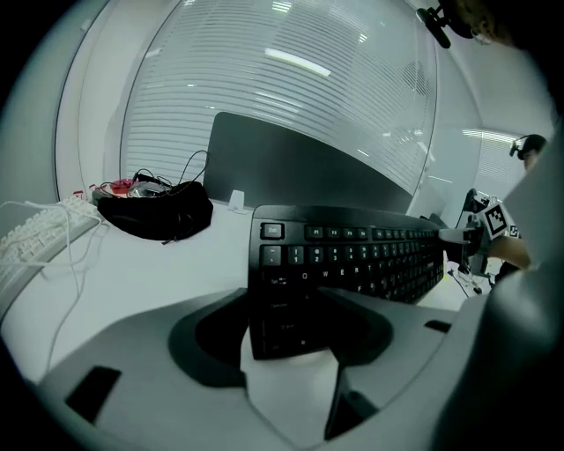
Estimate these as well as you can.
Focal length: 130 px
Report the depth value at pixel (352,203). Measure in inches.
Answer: Looks like 16.6 inches.
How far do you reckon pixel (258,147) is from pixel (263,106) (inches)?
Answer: roughly 5.0 inches
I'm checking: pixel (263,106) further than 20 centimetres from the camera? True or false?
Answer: True
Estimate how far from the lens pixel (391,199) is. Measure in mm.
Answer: Roughly 434 millimetres from the viewpoint.
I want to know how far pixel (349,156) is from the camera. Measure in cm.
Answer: 34.6 centimetres.
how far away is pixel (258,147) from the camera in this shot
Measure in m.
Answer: Roughly 0.311 metres from the viewpoint.
